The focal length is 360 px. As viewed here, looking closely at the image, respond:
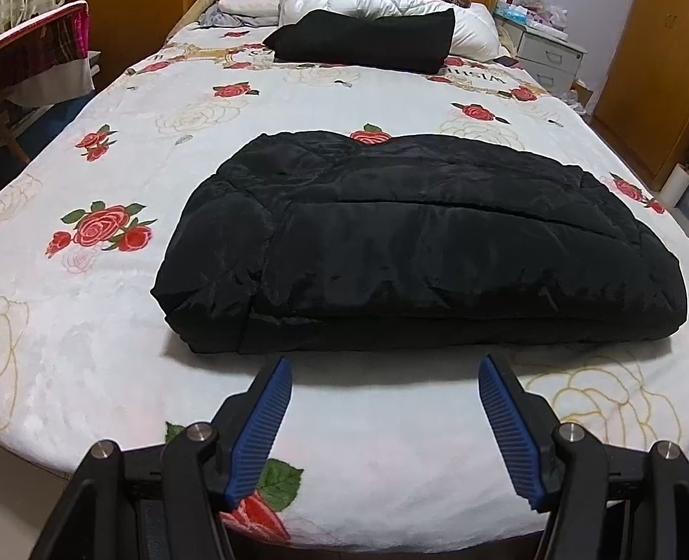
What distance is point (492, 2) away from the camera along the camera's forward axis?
1349 millimetres

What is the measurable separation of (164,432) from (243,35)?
56.95 inches

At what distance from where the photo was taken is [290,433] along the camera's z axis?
0.701 feet

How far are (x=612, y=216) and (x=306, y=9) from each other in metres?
1.24

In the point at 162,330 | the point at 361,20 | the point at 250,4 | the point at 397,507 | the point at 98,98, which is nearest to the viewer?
the point at 397,507

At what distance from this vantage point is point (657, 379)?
238mm

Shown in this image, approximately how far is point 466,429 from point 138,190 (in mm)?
513

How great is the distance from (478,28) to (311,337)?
4.594ft

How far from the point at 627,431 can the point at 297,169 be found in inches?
14.46

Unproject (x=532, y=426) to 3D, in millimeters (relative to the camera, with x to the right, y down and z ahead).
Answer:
(45, 37, 75)

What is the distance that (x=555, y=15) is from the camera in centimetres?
130.7

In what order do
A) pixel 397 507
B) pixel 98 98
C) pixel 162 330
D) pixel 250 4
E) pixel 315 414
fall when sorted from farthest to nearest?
pixel 250 4, pixel 98 98, pixel 162 330, pixel 315 414, pixel 397 507

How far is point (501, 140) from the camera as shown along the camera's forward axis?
663 millimetres

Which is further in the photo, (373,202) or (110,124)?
(110,124)

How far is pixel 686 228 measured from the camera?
127.5 cm

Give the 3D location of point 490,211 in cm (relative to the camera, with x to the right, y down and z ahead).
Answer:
(10.3, -4.9, 23.5)

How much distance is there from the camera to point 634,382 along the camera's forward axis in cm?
23.9

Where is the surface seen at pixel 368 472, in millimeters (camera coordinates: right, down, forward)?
(12, 120, 200)

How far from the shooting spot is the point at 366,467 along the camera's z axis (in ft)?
0.66

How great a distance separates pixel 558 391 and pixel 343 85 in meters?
0.80

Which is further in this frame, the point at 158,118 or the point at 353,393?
the point at 158,118

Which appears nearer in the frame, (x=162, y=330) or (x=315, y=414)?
(x=315, y=414)

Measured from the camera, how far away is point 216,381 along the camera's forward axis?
23.4 centimetres
